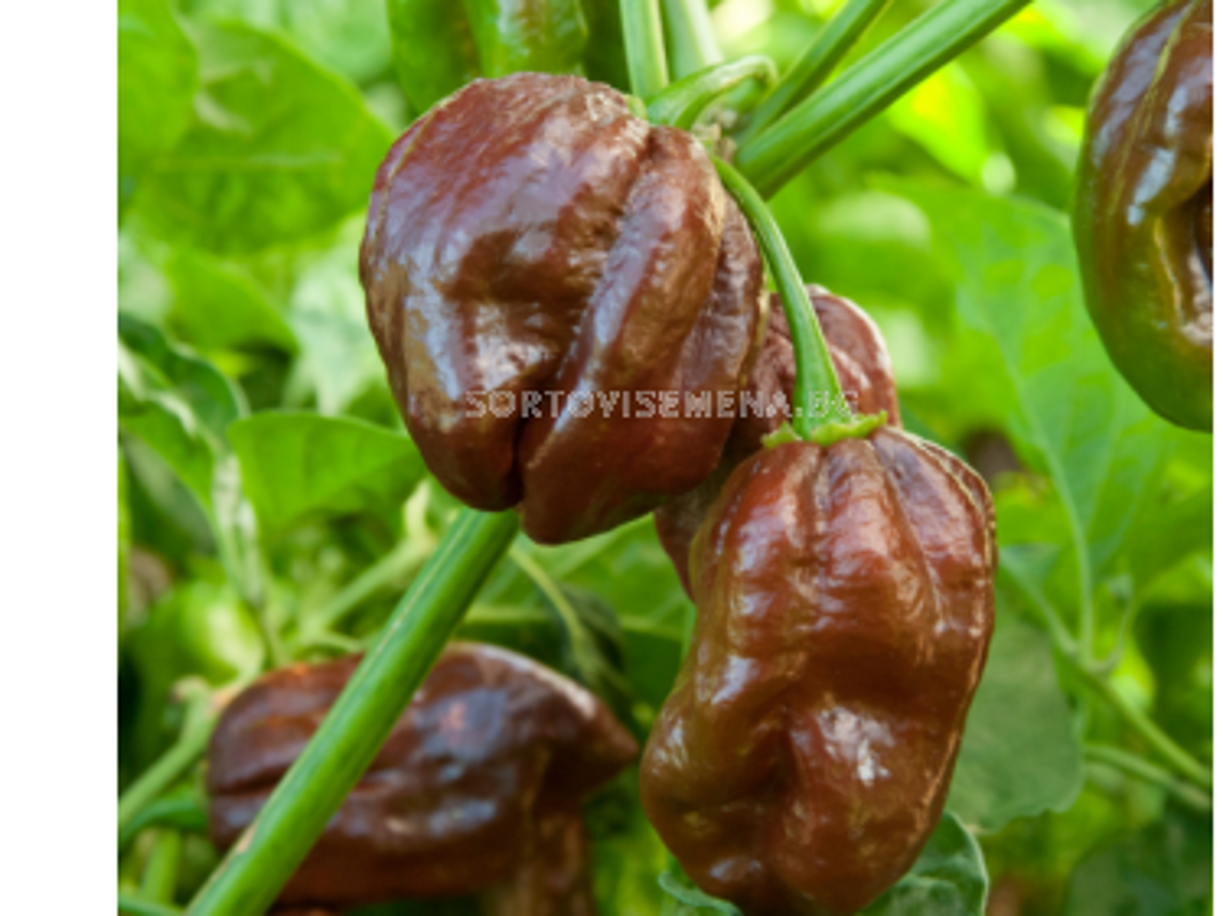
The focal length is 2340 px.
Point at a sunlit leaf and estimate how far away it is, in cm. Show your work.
Position in the image: (324, 467)
Edge pixels: (239, 461), (422, 474)
Size in pixels = √((422 − 239)² + (474 − 461)²) = 183 px
Physical size ≈ 2.4 cm
Distance from the camera = focal length × physical size / size in pixels = 2340 × 2.4 / 183 = 30.7 cm
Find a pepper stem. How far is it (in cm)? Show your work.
Position in the image: (807, 334)
Edge pixels: (722, 161), (836, 441)
Size in pixels = √((836 − 722)² + (441 − 161)²) = 302 px
Physical size ≈ 3.0 cm
Distance from the camera = focal length × physical size / size in pixels = 2340 × 3.0 / 302 = 23.2 cm
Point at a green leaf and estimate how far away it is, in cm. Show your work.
Position in the image: (1055, 366)
Edge pixels: (973, 193), (1126, 542)
Size in pixels = √((1126 − 973)² + (542 − 193)²) = 381 px
Physical size ≈ 5.4 cm
Distance from the camera = focal length × physical size / size in pixels = 2340 × 5.4 / 381 = 33.2 cm
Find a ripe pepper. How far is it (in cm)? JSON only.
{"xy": [826, 673], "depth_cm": 22.7}
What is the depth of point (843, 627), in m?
0.225
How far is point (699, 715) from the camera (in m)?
0.229
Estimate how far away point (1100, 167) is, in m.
0.258
